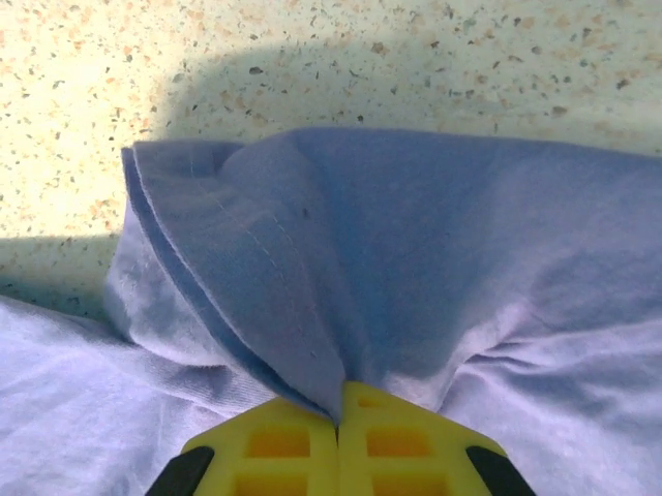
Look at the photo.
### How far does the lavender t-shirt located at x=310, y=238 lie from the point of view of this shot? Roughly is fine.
roughly 115 millimeters

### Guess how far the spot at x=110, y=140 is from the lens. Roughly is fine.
roughly 148 millimeters

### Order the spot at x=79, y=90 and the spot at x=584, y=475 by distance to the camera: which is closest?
the spot at x=584, y=475

